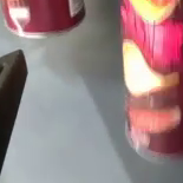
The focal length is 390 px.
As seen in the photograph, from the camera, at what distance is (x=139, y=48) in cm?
22.9

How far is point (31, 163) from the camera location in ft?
1.070

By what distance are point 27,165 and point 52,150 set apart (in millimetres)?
23

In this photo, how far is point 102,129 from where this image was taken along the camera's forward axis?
1.121ft

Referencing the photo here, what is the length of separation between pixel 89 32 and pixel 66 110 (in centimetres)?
10.6

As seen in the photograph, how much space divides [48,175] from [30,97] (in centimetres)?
8.4

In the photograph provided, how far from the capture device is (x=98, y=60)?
1.293ft

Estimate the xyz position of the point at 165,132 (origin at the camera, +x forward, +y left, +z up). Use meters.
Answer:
(0.279, -0.055, -0.030)

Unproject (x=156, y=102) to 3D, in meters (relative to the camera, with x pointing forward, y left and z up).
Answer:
(0.256, -0.044, -0.007)

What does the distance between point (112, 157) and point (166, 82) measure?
107 mm

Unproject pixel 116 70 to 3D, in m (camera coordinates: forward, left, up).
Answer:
(0.384, -0.026, 0.021)

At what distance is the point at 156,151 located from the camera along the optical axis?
298 millimetres

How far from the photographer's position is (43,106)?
362 mm

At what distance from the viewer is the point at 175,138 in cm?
28.3

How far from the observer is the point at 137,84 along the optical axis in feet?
0.834

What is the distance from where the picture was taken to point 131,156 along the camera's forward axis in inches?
12.68

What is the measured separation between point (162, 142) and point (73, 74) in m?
0.131
